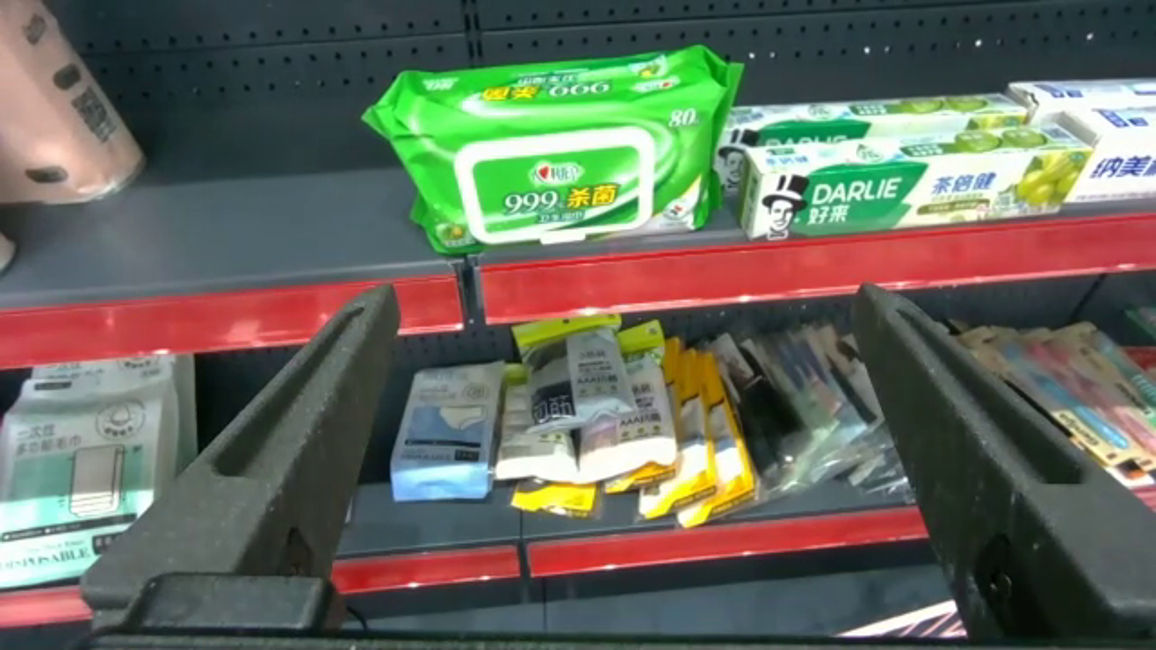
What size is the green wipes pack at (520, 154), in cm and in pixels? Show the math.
Real size ~ 18.0 cm
Endpoints: (405, 164), (715, 139)
Size in pixels = sqrt((715 - 405)**2 + (164 - 139)**2) = 311 px
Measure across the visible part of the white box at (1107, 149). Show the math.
Real size ~ 6.3 cm
Endpoints: (1106, 108), (1109, 198)
Size in pixels = sqrt((1109 - 1106)**2 + (198 - 108)**2) = 90 px
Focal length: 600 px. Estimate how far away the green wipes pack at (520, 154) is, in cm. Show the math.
Distance = focal length * real size / size in pixels = 600 * 18.0 / 311 = 34.7 cm
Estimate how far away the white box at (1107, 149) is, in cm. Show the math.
Distance = focal length * real size / size in pixels = 600 * 6.3 / 90 = 42.0 cm
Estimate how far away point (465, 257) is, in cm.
39.9
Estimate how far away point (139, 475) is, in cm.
67.2
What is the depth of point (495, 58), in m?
0.58
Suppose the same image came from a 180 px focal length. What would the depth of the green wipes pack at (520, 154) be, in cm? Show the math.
Distance = focal length * real size / size in pixels = 180 * 18.0 / 311 = 10.4 cm
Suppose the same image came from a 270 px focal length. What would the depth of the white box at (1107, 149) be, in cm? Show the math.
Distance = focal length * real size / size in pixels = 270 * 6.3 / 90 = 18.9 cm
